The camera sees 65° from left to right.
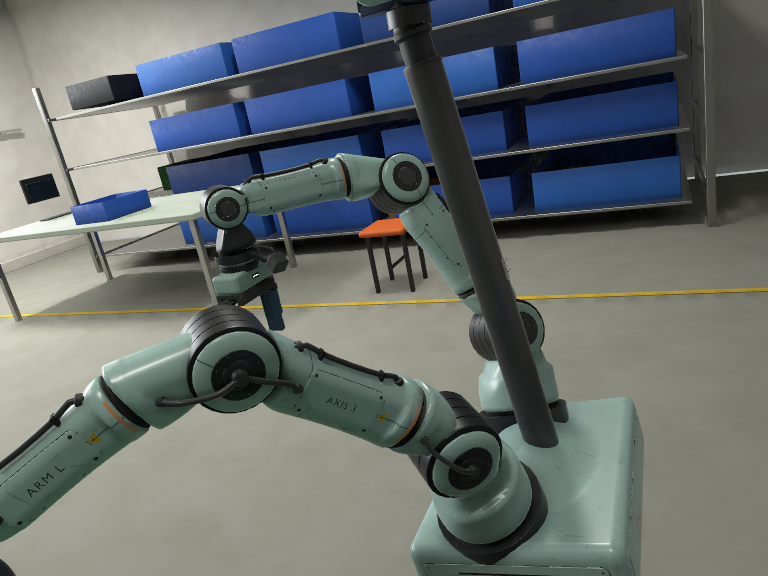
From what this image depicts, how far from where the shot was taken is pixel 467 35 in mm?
6451

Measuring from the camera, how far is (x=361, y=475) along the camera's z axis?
2407 millimetres

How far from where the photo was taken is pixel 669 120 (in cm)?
454.1

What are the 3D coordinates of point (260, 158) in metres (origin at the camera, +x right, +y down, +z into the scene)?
(-1.284, -1.347, 6.269)

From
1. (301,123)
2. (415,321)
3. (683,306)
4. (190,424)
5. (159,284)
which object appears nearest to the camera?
(190,424)

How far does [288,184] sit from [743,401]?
2215 mm

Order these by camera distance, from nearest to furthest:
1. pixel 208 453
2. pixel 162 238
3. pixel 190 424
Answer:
1. pixel 208 453
2. pixel 190 424
3. pixel 162 238

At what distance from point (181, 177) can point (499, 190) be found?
347.3cm

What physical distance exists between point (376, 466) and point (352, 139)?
379.4cm

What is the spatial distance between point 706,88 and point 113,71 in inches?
296.77

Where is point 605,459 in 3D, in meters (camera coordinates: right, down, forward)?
(0.331, 0.256, 0.900)

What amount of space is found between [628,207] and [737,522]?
3297mm

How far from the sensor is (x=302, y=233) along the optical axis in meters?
6.133

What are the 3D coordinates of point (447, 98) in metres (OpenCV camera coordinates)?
(0.083, -0.247, 0.785)

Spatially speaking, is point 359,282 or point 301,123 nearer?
point 359,282

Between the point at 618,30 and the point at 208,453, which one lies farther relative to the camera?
the point at 618,30

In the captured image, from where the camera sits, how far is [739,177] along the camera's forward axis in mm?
5725

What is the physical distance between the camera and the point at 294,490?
2398 mm

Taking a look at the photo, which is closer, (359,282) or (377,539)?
(377,539)

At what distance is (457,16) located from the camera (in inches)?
191.08

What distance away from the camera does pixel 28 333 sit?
5.318m

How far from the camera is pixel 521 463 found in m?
0.877

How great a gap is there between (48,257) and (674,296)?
344.45 inches
